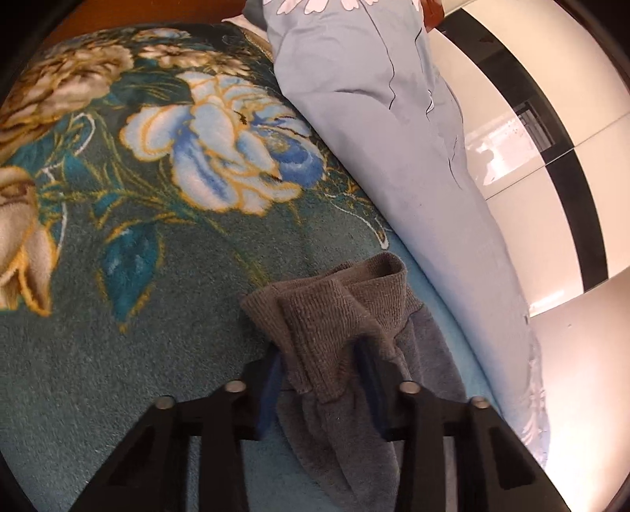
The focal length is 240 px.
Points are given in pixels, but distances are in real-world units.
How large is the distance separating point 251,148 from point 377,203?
0.456 ft

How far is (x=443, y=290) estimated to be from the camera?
257 millimetres

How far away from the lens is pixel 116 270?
0.281 feet

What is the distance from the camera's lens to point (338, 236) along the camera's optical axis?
192mm

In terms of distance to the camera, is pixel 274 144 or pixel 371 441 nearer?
pixel 371 441

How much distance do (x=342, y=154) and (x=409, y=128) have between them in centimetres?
13.1

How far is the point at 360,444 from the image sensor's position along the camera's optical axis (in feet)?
0.320

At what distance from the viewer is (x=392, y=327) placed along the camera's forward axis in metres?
0.132

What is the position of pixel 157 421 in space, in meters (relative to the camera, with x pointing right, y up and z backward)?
(-0.052, -0.047, -0.054)

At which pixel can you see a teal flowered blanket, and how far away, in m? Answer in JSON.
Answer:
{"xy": [158, 197], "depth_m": 0.112}

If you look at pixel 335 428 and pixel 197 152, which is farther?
pixel 197 152

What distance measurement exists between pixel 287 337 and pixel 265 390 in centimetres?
3.2

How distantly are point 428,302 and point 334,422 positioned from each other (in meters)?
0.185

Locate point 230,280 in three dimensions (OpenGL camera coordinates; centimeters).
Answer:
(-4.7, -0.2, -12.4)

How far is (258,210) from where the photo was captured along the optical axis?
154 millimetres

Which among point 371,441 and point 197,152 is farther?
point 197,152

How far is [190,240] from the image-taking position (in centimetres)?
11.8

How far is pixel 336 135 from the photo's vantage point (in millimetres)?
226

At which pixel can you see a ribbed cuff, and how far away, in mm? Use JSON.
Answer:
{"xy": [335, 307], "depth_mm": 109}
